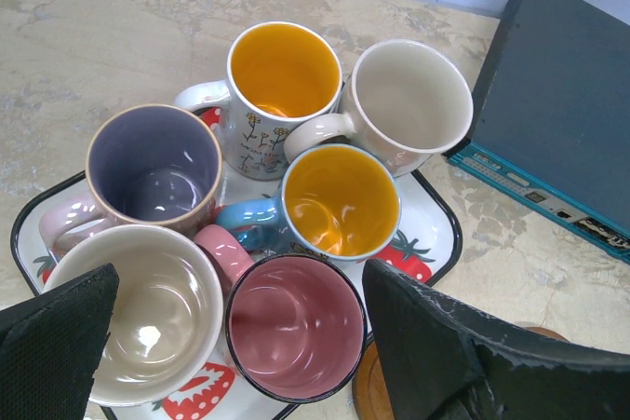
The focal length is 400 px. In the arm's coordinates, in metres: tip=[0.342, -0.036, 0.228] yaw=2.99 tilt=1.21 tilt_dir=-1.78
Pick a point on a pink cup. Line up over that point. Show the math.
Pink cup: at (294, 324)
Where the gripper would land: (225, 297)
Offset right in the image: about 0.066 m
Offset up in the image: about -0.004 m
Image right, in the arm's axes = (cos(yaw), sin(yaw)) = (cos(2.99), sin(2.99)) = (-0.989, 0.151)
Image up, in the arm's axes = (-sin(yaw), cos(yaw)) = (-0.151, -0.989)
Move = offset right * image right + offset up * image up = 0.066 * (-0.989, 0.151) + (-0.004) * (-0.151, -0.989) = (-0.065, 0.014) m
New position = tip + move = (0.342, -0.036) + (-0.065, 0.014) = (0.277, -0.022) m
Length of the move = sqrt((-0.065)^2 + 0.014^2) = 0.066 m
Already lined up (within 0.02 m)? 0.066 >= 0.02, so no
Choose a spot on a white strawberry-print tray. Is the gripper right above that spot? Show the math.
White strawberry-print tray: at (218, 397)
Where the gripper would land: (225, 297)
Offset right in the image: about 0.007 m
Offset up in the image: about -0.061 m
Image right, in the arm's axes = (cos(yaw), sin(yaw)) = (cos(2.99), sin(2.99)) = (-0.989, 0.151)
Image up, in the arm's axes = (-sin(yaw), cos(yaw)) = (-0.151, -0.989)
Move = offset right * image right + offset up * image up = 0.007 * (-0.989, 0.151) + (-0.061) * (-0.151, -0.989) = (0.002, 0.061) m
New position = tip + move = (0.342, -0.036) + (0.002, 0.061) = (0.344, 0.025) m
Length of the move = sqrt(0.002^2 + 0.061^2) = 0.061 m
Lined up (within 0.02 m)? 0.061 >= 0.02, so no
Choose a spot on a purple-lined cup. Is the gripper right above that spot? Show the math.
Purple-lined cup: at (154, 155)
Where the gripper would land: (225, 297)
Offset right in the image: about -0.057 m
Offset up in the image: about 0.123 m
Image right, in the arm's axes = (cos(yaw), sin(yaw)) = (cos(2.99), sin(2.99)) = (-0.989, 0.151)
Image up, in the arm's axes = (-sin(yaw), cos(yaw)) = (-0.151, -0.989)
Move = offset right * image right + offset up * image up = -0.057 * (-0.989, 0.151) + 0.123 * (-0.151, -0.989) = (0.038, -0.130) m
New position = tip + move = (0.342, -0.036) + (0.038, -0.130) = (0.380, -0.166) m
Length of the move = sqrt(0.038^2 + (-0.130)^2) = 0.135 m
Lined up (within 0.02 m)? 0.135 >= 0.02, so no
